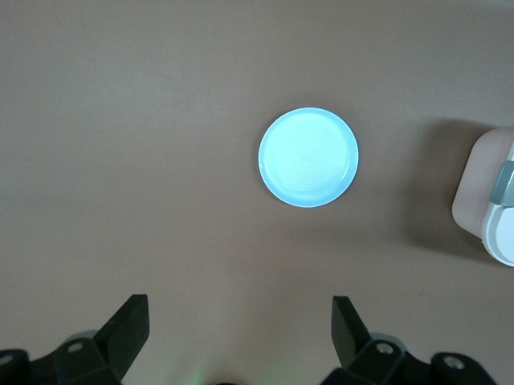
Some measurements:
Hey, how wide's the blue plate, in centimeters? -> 18.4 centimetres
